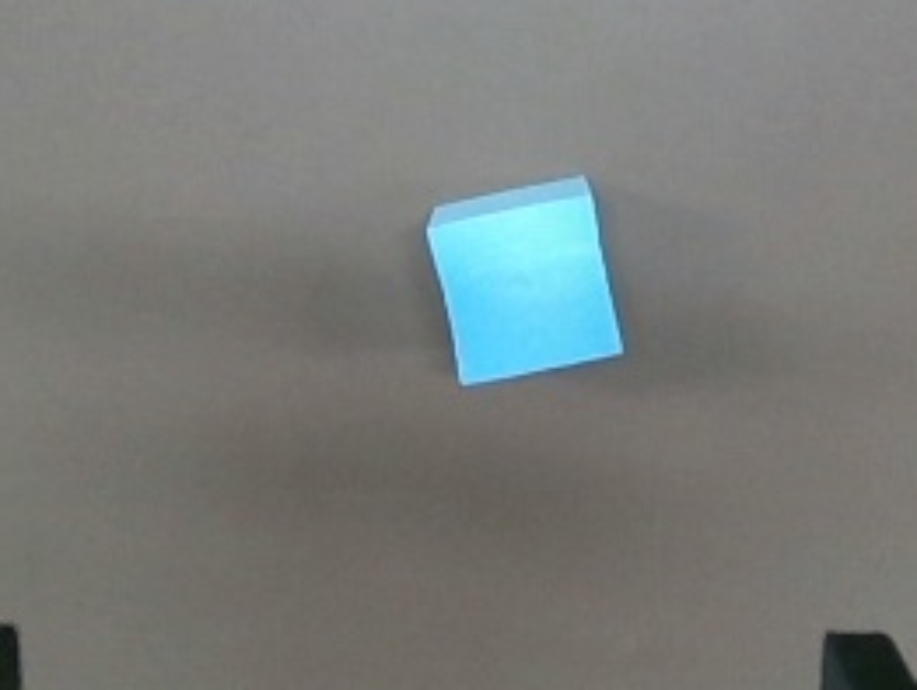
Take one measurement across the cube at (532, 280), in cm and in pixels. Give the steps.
Actual size: about 6.1 cm
Edges: (441, 299), (606, 265)
Apparent size = sqrt((606 - 441)^2 + (299 - 265)^2) = 168 px
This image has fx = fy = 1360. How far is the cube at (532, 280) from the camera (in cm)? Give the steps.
Distance = focal length * actual size / apparent size = 1360 * 6.1 / 168 = 49.4 cm
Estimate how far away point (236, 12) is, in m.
0.533
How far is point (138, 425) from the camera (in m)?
0.554
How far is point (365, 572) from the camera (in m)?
0.564
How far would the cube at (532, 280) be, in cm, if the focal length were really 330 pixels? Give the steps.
Distance = focal length * actual size / apparent size = 330 * 6.1 / 168 = 12.0 cm
